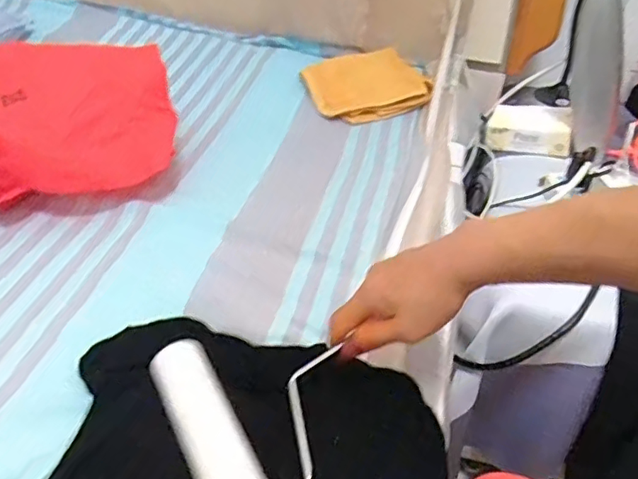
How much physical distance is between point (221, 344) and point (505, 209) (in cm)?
53.1

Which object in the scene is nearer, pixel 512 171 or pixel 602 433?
pixel 602 433

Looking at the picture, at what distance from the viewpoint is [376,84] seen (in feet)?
3.045

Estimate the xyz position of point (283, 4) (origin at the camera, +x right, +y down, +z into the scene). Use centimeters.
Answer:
(-7.0, -46.9, 112.2)

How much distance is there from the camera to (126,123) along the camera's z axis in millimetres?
691

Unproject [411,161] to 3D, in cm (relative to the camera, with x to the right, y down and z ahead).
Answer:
(13.9, -11.6, 83.6)

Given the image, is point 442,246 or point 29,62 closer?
point 442,246

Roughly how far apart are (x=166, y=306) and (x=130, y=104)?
28.6 cm

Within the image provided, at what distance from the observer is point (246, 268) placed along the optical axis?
0.609m

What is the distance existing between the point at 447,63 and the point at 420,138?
25.4 cm

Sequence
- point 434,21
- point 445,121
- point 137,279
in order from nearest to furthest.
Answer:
point 137,279, point 445,121, point 434,21

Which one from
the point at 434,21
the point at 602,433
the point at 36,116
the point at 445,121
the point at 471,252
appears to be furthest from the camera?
the point at 434,21

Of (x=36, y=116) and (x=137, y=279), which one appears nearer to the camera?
(x=137, y=279)

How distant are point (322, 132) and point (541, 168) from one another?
38.1cm

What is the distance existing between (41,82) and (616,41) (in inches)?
34.38

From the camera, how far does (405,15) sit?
1014 mm

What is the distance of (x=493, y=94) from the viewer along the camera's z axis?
1089mm

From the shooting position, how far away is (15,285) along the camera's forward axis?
593mm

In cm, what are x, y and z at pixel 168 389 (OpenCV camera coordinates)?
(-12.3, 12.3, 46.6)

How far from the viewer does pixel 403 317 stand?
430 mm

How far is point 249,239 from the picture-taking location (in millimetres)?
647

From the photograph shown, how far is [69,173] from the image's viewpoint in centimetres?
64.1

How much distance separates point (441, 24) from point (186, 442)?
33.49 inches
